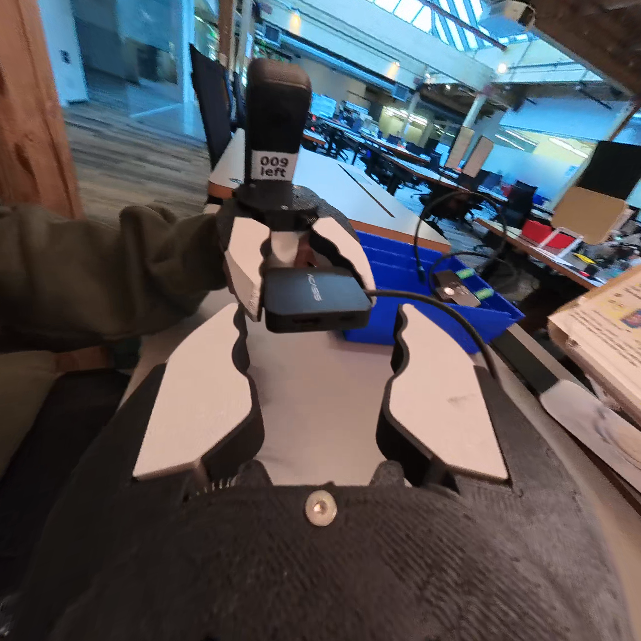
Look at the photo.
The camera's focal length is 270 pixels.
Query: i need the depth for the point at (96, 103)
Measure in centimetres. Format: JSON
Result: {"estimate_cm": 404.3}
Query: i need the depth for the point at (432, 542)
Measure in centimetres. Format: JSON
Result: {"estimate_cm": 4.6}
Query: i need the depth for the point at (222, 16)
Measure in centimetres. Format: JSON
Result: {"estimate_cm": 361.6}
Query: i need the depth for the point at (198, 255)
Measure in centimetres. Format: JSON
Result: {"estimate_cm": 27.2}
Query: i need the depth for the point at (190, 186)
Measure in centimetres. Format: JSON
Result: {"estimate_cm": 273.8}
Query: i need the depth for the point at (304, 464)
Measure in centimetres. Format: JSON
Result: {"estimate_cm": 25.3}
